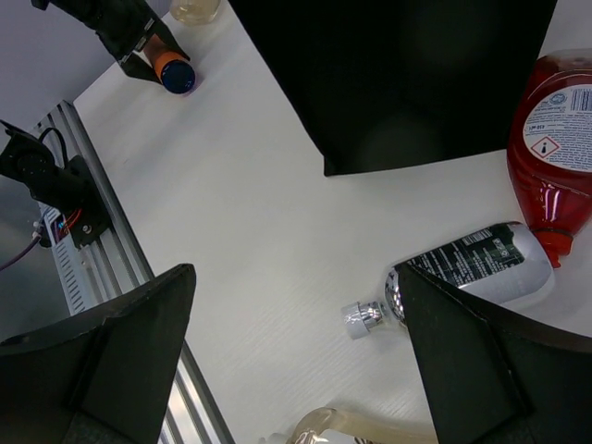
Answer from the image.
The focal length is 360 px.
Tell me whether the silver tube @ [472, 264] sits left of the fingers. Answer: No
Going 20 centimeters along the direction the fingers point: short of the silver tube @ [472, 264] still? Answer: No
